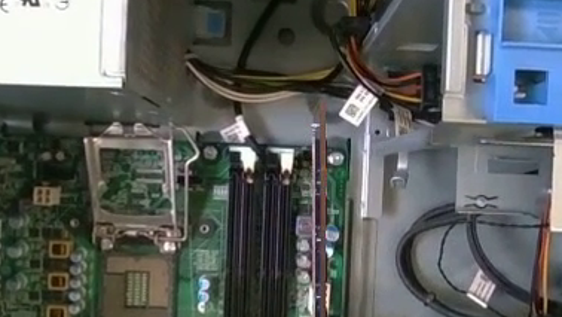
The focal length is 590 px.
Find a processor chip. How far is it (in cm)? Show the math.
Pixel: (136, 280)
Endpoints: (102, 288), (173, 291)
Size in pixels = √((173 − 102)² + (291 − 288)²) = 71 px
Real size ≈ 4.1 cm
Depth = focal length × real size / size in pixels = 590 × 4.1 / 71 = 34.1 cm
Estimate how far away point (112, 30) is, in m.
0.193
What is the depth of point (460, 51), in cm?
18.8
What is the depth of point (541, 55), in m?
0.184
